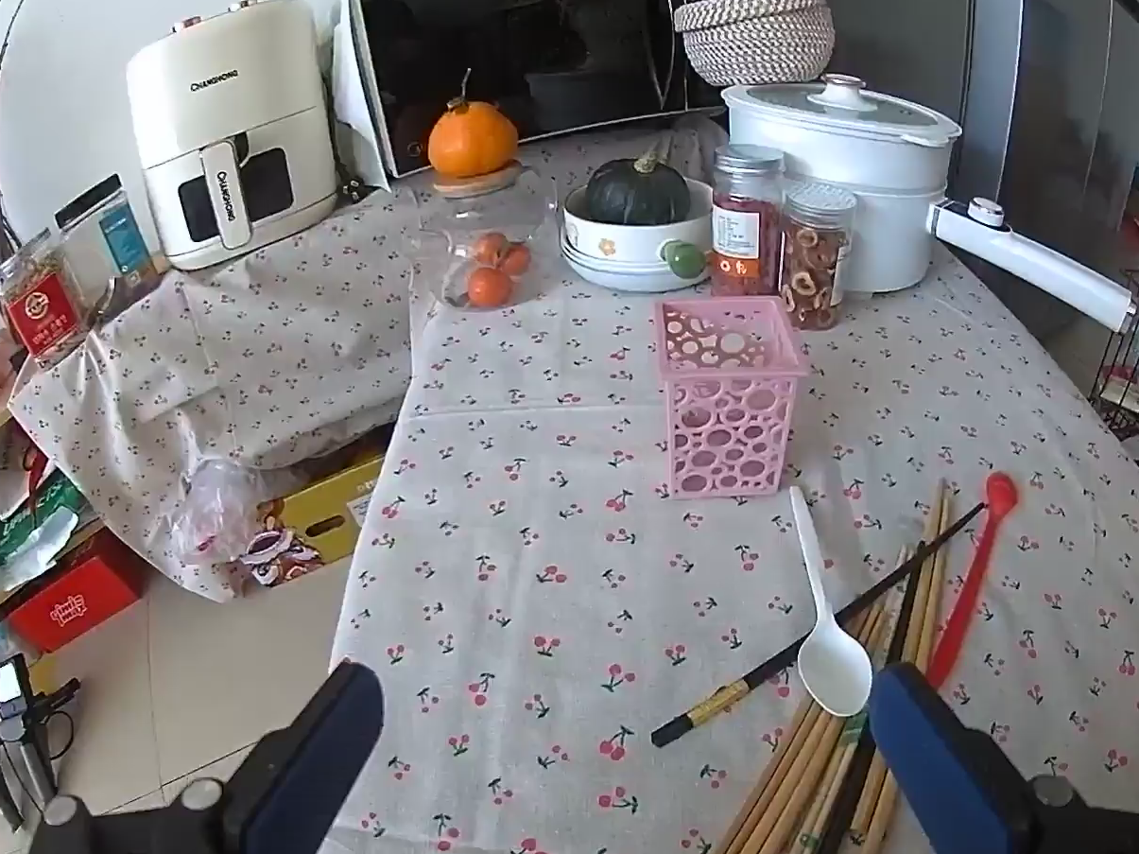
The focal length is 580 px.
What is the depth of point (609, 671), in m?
0.282
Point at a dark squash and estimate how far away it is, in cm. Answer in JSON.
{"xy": [626, 193], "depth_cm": 47.1}
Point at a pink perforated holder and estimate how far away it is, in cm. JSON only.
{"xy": [741, 436], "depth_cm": 31.6}
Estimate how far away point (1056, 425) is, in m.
0.377
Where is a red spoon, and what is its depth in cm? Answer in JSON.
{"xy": [998, 487], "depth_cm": 33.3}
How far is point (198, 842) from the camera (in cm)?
5.2
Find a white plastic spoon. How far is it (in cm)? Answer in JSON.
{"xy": [836, 671], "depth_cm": 26.3}
